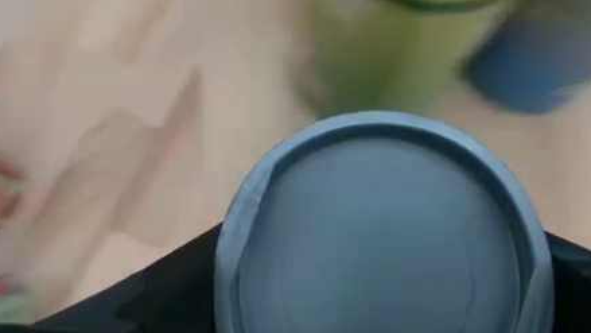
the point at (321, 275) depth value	8.8 cm
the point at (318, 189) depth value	9.1 cm
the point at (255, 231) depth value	9.1 cm
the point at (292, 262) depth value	8.9 cm
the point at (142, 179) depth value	32.4 cm
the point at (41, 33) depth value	34.9 cm
